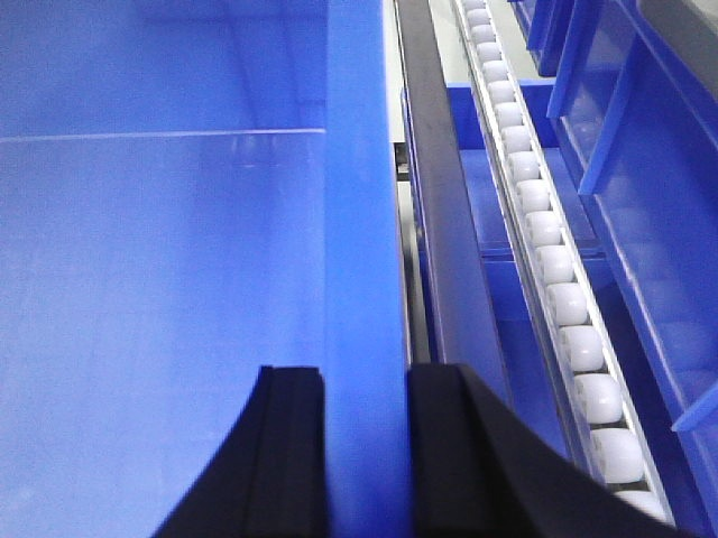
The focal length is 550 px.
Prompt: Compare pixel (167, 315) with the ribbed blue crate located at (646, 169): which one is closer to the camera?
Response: pixel (167, 315)

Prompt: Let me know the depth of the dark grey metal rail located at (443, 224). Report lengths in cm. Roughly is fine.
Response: 37 centimetres

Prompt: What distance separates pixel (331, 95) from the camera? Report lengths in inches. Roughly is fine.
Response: 6 inches

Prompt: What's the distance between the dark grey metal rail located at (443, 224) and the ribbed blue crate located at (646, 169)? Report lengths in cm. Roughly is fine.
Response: 14 centimetres

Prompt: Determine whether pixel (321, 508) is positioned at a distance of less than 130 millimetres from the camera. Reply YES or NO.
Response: YES

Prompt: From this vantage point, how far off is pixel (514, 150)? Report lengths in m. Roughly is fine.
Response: 0.51 metres

